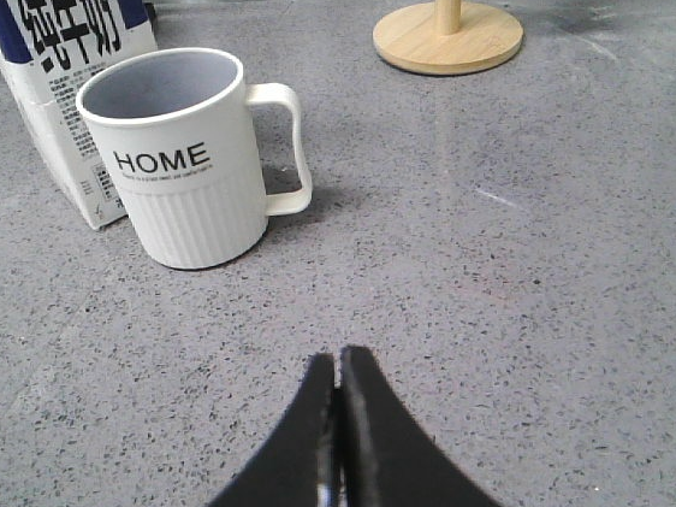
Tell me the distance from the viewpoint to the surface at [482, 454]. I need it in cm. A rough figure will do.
24 cm from the camera.
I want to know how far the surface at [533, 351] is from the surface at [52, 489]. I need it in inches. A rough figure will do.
8 in or so.
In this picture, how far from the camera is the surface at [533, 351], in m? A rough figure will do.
It's about 0.27 m away.
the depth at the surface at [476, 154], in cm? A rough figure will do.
About 39 cm from the camera.
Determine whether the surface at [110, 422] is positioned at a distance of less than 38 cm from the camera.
yes
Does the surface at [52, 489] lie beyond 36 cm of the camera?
no
